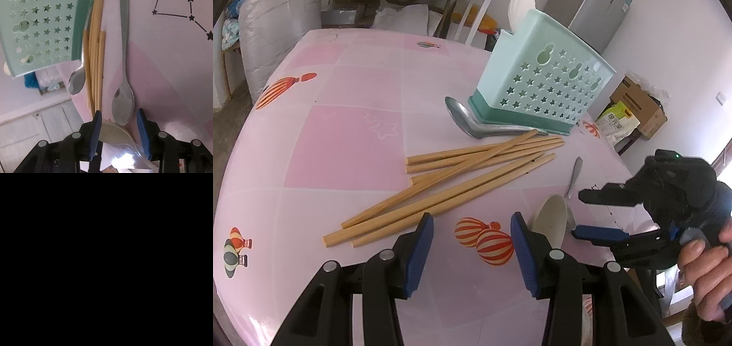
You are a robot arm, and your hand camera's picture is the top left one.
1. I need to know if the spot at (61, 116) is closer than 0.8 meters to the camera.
No.
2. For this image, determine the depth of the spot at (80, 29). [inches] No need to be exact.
7 inches.
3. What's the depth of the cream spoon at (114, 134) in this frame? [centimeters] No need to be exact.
19 centimeters.
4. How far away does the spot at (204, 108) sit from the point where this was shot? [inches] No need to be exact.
3 inches.
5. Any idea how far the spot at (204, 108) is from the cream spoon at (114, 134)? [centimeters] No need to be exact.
15 centimeters.
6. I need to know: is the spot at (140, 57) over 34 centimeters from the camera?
No.
